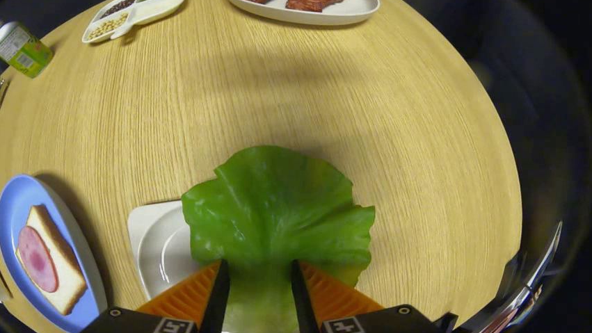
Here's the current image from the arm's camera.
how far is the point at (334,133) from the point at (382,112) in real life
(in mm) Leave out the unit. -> 53
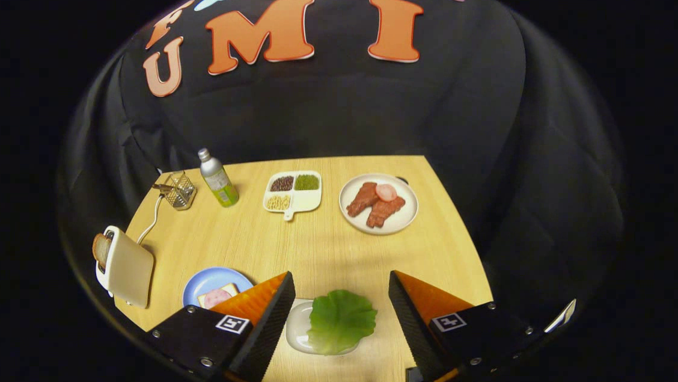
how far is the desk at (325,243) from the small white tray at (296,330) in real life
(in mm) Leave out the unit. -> 227
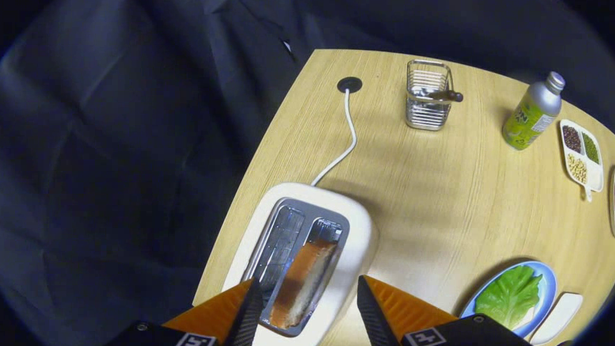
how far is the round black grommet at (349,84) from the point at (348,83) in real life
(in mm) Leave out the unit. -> 6
